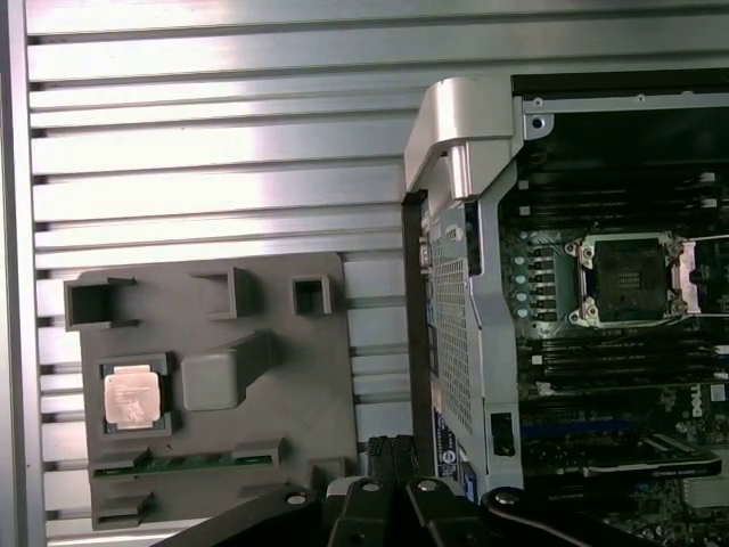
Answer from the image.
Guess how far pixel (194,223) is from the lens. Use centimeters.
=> 37.7 centimeters.
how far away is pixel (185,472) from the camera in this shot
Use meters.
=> 0.340 meters.
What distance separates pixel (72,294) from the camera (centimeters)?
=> 33.1 centimeters.
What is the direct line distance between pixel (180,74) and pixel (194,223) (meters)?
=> 0.128 meters.
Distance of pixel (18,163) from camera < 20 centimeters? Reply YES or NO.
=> NO.
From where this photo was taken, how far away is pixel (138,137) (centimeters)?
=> 37.9 centimeters.
